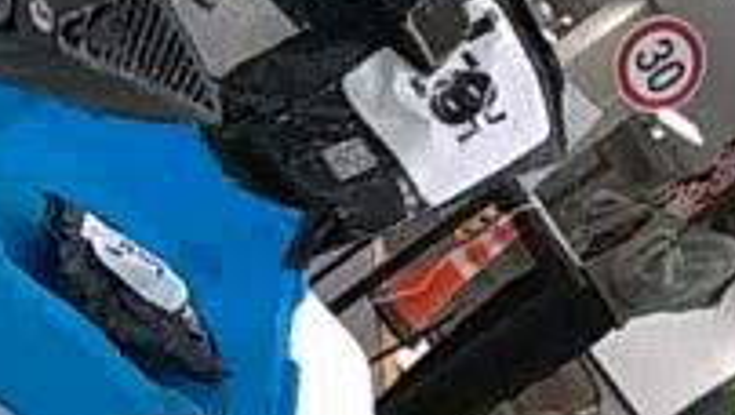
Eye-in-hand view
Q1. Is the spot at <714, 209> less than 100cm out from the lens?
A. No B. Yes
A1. A.

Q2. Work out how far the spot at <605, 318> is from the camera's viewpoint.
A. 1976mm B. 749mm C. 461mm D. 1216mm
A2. A.

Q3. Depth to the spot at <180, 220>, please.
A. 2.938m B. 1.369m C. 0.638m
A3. C.

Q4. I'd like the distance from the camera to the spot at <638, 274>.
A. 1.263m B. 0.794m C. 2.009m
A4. C.

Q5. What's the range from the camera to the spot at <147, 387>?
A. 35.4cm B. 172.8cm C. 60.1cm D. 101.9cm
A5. A.

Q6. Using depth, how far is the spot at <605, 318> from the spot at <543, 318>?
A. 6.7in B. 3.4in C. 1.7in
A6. A.

